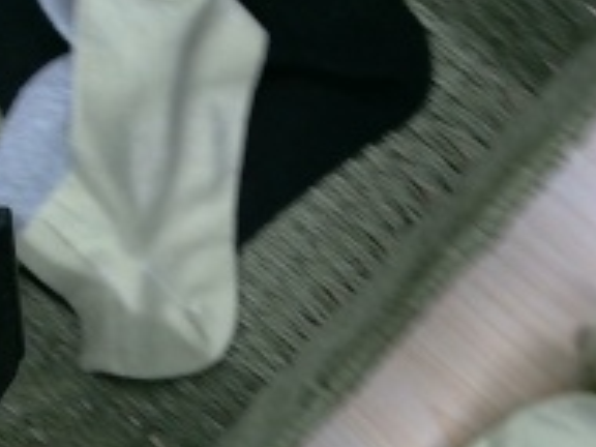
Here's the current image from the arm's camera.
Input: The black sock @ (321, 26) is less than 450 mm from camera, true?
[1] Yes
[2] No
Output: [1]
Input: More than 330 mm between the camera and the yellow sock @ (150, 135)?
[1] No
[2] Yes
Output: [1]
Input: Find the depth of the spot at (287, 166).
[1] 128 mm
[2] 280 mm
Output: [2]
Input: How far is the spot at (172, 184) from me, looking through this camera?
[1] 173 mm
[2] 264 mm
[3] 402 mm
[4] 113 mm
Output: [2]
